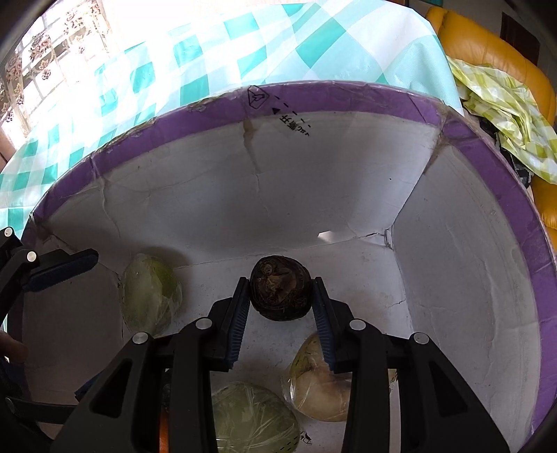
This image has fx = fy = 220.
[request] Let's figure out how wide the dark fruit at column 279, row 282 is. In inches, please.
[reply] 1.3 in
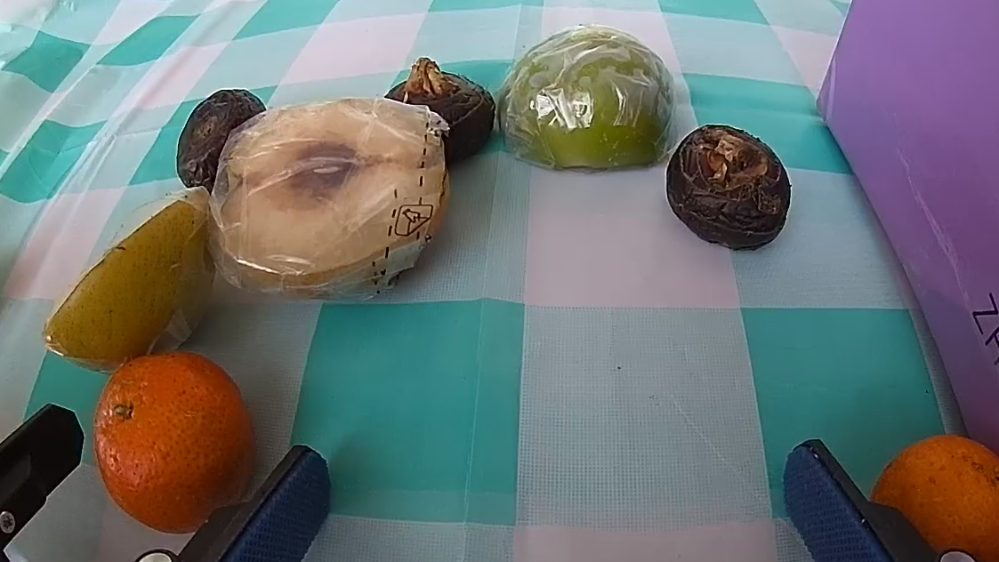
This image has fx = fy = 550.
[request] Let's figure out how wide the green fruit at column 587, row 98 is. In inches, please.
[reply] 2.1 in
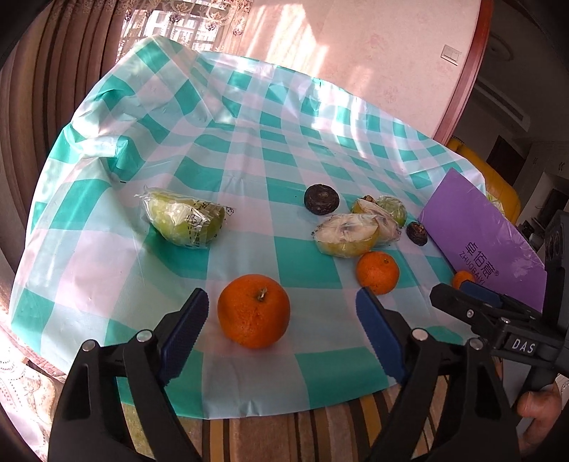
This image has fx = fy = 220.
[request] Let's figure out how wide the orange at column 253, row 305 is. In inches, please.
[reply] 1.6 in
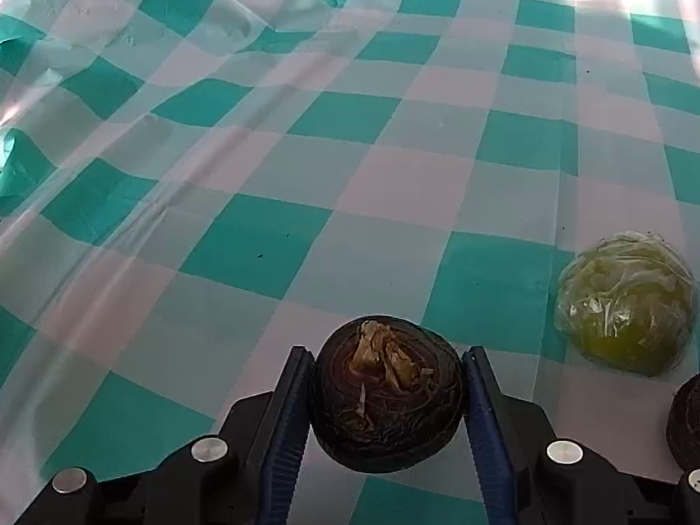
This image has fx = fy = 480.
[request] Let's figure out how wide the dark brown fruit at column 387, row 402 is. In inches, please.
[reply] 1.4 in
